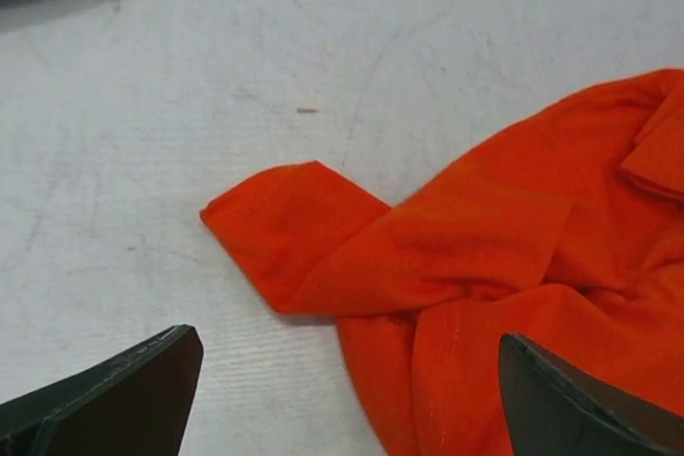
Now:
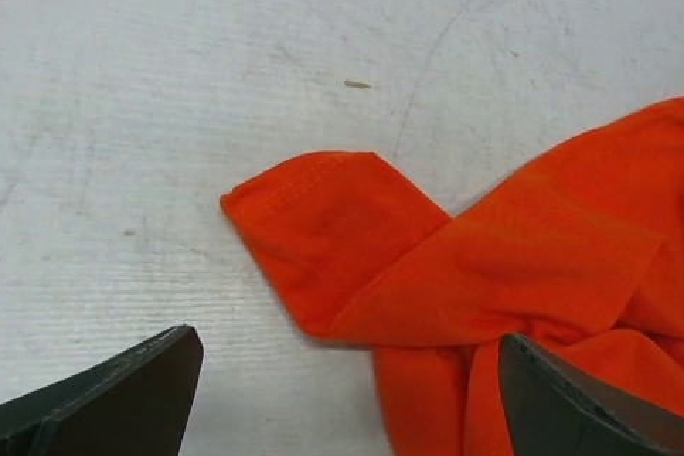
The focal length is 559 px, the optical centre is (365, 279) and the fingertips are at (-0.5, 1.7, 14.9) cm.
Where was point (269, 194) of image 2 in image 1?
[237, 205]
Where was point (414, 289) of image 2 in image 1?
[358, 266]
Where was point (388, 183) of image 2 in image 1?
[332, 184]
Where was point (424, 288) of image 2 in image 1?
[366, 264]
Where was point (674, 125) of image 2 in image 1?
[592, 109]
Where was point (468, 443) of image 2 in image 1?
[415, 389]
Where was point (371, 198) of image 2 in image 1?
[319, 198]
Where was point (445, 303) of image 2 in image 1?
[389, 277]
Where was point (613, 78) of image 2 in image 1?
[534, 76]
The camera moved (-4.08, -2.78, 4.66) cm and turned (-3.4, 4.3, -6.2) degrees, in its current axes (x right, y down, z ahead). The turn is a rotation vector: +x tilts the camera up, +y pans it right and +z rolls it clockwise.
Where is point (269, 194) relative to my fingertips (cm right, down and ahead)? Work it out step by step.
Same point in image 1: (237, 205)
Lens distortion: small
Without the rotation = (237, 205) rotated by (3.4, -4.3, 6.2) degrees = (201, 153)
Shift in x = 201 - 269 = -68 px
Pixels from centre = 201 - 365 = -164 px
Depth = (focal length * move right - pixels from centre * move ahead) / shift = (559 * (-4.08) - (-164) * 4.66) / (-68) = (-2280.72 - (-764.24)) / (-68) = -1516.48 / (-68) = 22.3 cm
Right of the camera = (x - centre x) * depth / focal length = (269 - 365) * 22.3 / 559 = -3.8 cm
Down from the camera = (y - centre y) * depth / focal length = (194 - 279) * 22.3 / 559 = -3.4 cm
Offset = (right, down, depth) - fingertips = (-3.8, -3.4, 22.3) - (-0.5, 1.7, 14.9) = (-3.3, -5.1, 7.4) cm
Between the fingers? no
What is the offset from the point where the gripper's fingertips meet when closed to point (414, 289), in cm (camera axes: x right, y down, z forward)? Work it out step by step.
Same point in image 1: (358, 266)
Lens distortion: small
Without the rotation = (358, 266) rotated by (3.4, -4.3, 6.2) degrees = (319, 230)
Shift in x = 319 - 414 = -95 px
Pixels from centre = 319 - 365 = -46 px
Depth = (focal length * move right - pixels from centre * move ahead) / shift = (559 * (-4.08) - (-46) * 4.66) / (-95) = (-2280.72 - (-214.36)) / (-95) = -2066.36 / (-95) = 21.8 cm
Right of the camera = (x - centre x) * depth / focal length = (414 - 365) * 21.8 / 559 = 1.9 cm
Down from the camera = (y - centre y) * depth / focal length = (289 - 279) * 21.8 / 559 = 0.4 cm
Offset = (right, down, depth) - fingertips = (1.9, 0.4, 21.8) - (-0.5, 1.7, 14.9) = (2.4, -1.3, 6.9) cm
Between the fingers? no
